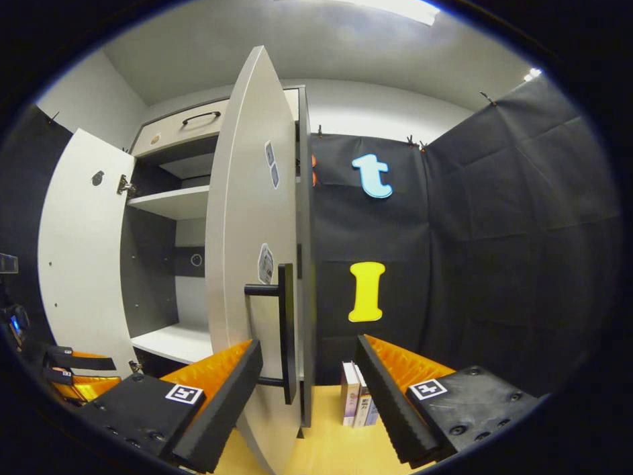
- true distance the surface at x=411, y=144 to the surface at x=380, y=191: 47 centimeters.
- true distance the surface at x=462, y=180 to the surface at x=414, y=167: 31 centimeters.
- true distance the surface at x=194, y=97 to the surface at x=355, y=232: 178 centimeters.
- farther from lens, the surface at x=380, y=191 or the surface at x=194, y=97: The surface at x=194, y=97.
- the surface at x=411, y=144 depth: 109 centimeters.
- the surface at x=355, y=232 distance to camera: 97 centimeters.
- the surface at x=414, y=167 depth estimate: 106 centimeters.
